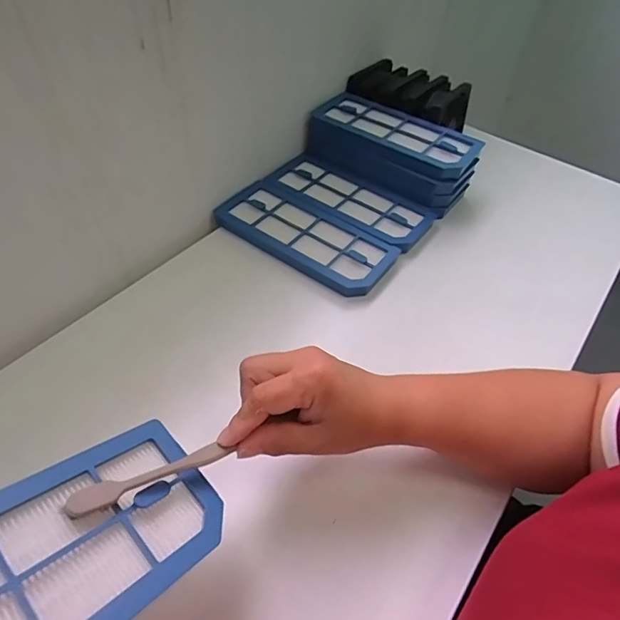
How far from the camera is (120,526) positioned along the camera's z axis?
0.234 metres

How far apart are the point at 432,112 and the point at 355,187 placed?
0.139m

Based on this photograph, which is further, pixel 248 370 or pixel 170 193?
pixel 170 193

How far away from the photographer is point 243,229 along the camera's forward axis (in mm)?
517

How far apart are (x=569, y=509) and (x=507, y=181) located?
55.7cm

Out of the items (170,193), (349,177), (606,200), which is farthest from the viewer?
(606,200)

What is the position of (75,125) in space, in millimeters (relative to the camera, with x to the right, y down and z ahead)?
(-184, -145, 348)

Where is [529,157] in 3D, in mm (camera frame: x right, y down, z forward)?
(338, -235, 681)

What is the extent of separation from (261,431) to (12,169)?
0.872 feet

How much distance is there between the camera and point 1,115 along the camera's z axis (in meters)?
0.308

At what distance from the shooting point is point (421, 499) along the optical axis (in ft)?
1.128

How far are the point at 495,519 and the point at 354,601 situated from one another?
0.399 ft

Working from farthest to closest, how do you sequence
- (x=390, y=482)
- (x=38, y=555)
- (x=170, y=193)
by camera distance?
1. (x=170, y=193)
2. (x=390, y=482)
3. (x=38, y=555)

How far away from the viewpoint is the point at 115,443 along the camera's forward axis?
0.267 meters

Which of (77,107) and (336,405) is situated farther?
(77,107)

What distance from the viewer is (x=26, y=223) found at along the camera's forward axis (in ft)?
1.140

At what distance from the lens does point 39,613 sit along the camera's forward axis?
19.1 centimetres

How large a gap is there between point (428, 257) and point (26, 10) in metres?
0.645

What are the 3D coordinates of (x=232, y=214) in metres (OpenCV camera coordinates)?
(-0.095, -0.117, 0.542)

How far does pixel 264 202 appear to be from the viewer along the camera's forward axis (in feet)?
1.802

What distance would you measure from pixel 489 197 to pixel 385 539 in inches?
22.18

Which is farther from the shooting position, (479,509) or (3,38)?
(479,509)

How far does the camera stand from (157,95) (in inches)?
15.29
